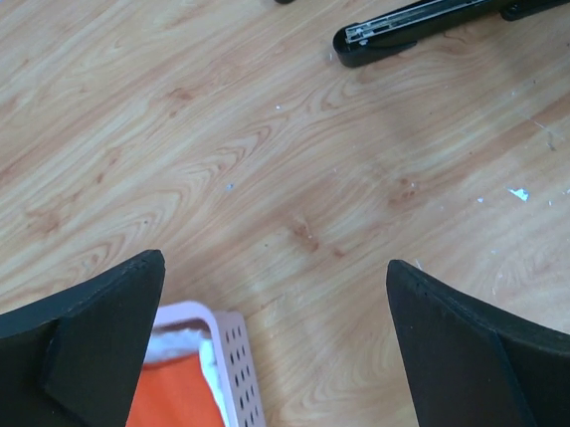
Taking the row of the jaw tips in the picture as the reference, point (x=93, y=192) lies above it.
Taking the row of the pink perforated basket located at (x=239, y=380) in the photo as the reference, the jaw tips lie above it.
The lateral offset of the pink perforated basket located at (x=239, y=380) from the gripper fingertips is 0.9 inches left.
